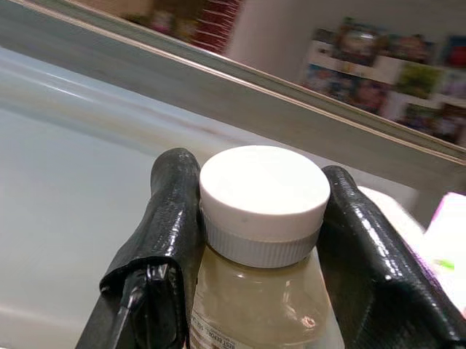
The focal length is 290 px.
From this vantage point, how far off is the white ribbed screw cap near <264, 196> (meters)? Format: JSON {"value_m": 0.070}
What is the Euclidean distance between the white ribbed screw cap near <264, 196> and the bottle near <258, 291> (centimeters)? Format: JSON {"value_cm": 2.7}
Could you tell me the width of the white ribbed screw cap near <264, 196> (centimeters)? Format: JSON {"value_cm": 3.1}
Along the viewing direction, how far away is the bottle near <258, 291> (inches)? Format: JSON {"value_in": 3.1}
